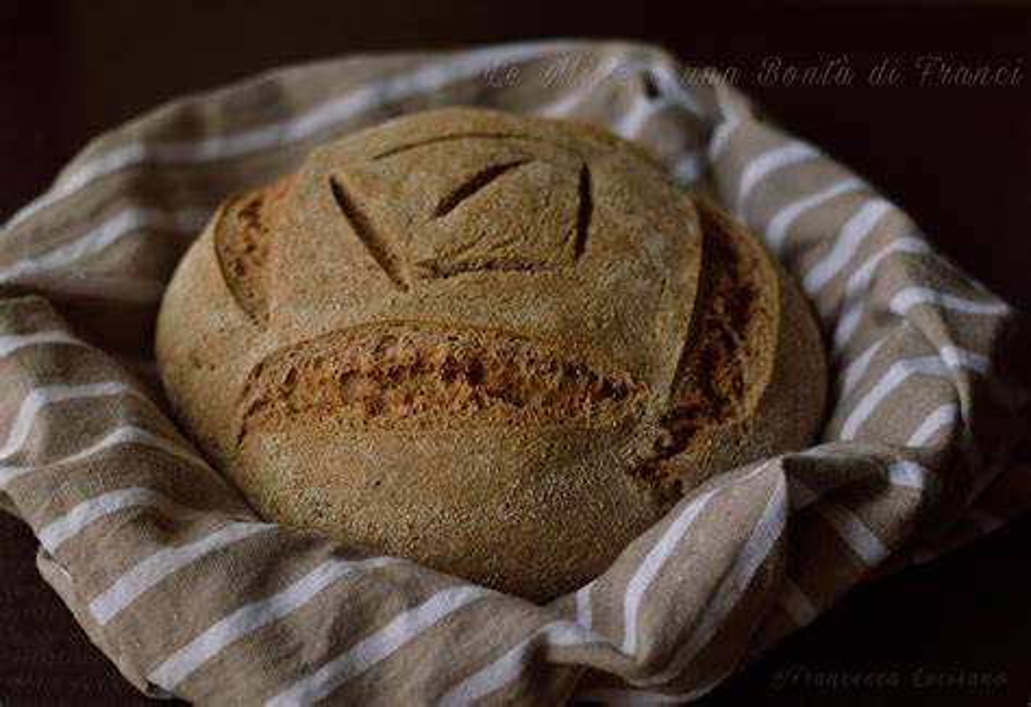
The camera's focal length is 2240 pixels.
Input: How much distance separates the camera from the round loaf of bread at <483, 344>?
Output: Around 77.6 cm
